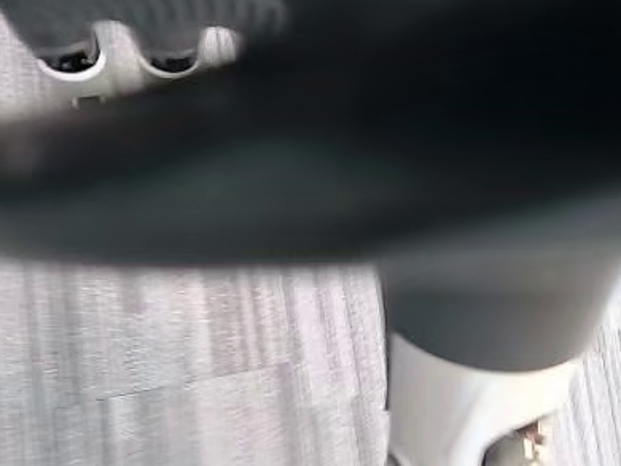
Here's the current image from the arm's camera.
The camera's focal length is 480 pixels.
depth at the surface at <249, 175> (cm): 6.7
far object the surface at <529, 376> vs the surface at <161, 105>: surface at <529, 376>
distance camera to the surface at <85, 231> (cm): 7.5
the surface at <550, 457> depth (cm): 90.2
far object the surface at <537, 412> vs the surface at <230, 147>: surface at <537, 412>
